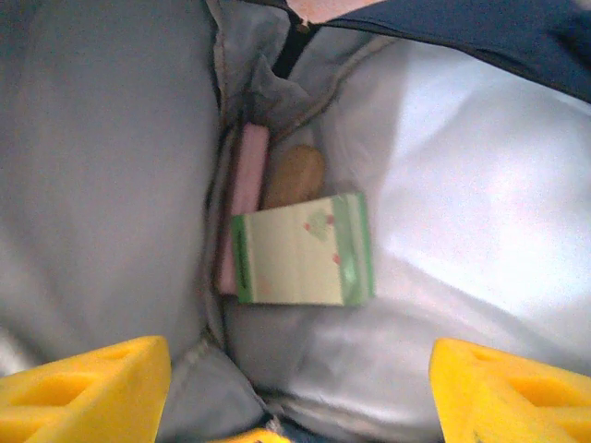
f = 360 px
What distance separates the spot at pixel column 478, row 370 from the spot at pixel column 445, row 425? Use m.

Around 0.023 meters.

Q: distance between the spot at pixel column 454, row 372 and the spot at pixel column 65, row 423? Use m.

The distance is about 0.075 meters.

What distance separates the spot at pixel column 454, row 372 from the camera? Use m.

0.080 meters.

